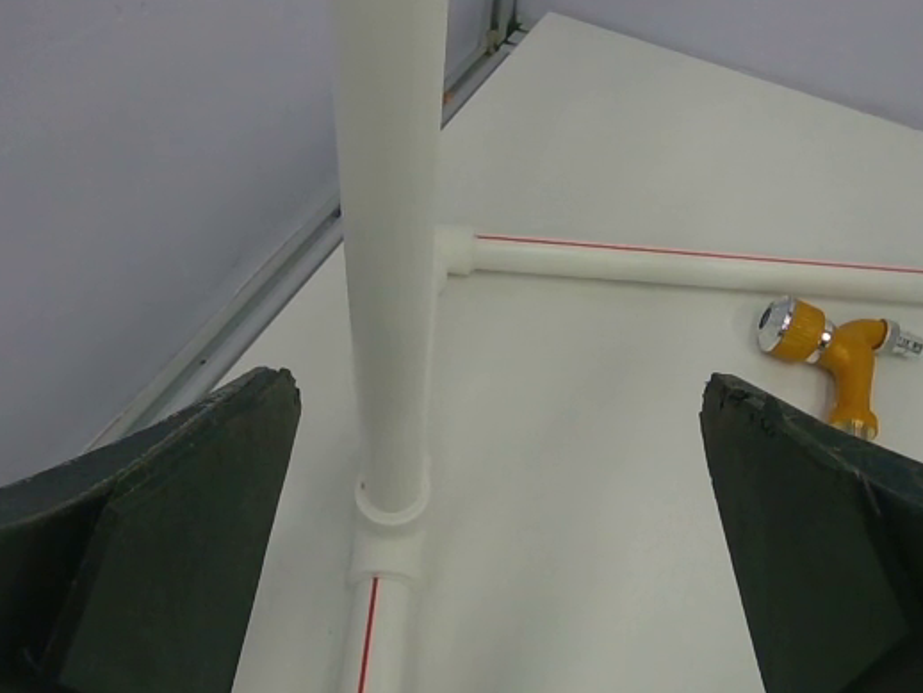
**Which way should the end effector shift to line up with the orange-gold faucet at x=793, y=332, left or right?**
right

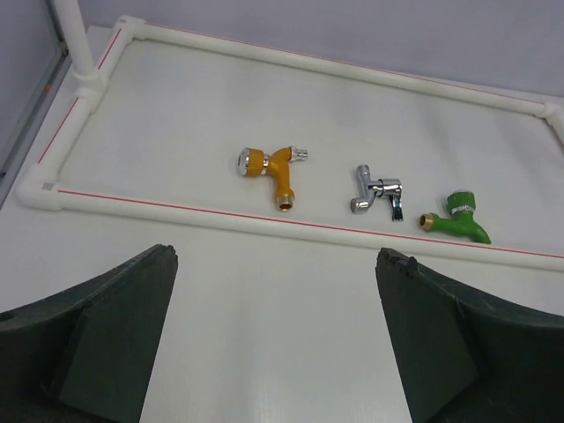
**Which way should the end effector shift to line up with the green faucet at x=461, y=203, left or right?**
right

